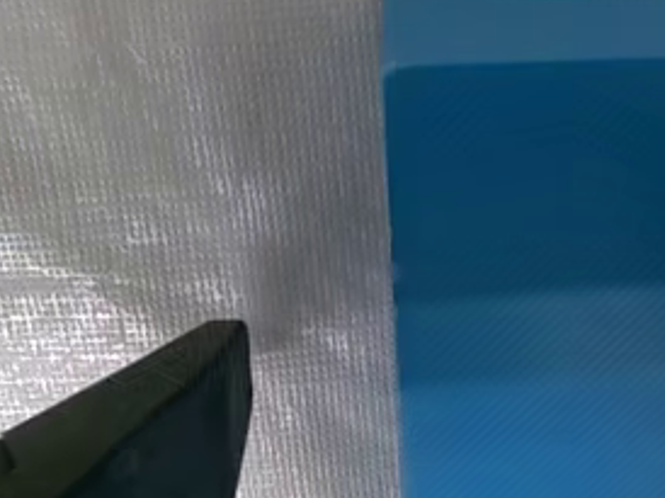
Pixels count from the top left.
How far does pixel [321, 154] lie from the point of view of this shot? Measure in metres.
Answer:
It's 0.110 m away.
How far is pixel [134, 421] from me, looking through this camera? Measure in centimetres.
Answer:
Estimated at 8.1 cm.
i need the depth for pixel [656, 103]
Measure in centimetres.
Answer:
Close to 6.9 cm.
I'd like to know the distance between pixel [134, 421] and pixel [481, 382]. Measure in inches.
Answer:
About 1.1 in, straight-line.
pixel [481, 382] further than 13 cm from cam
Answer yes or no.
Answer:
No
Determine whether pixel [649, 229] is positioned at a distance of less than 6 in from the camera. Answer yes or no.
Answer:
Yes
